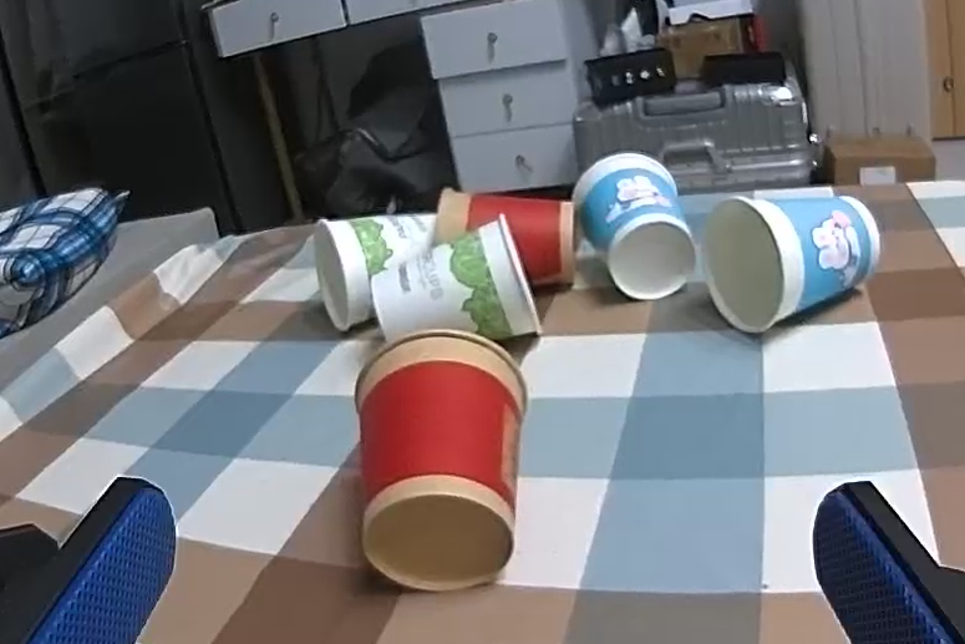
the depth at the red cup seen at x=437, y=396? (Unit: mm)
Approximately 280 millimeters.
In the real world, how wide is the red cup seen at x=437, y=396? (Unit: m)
Approximately 0.057 meters.
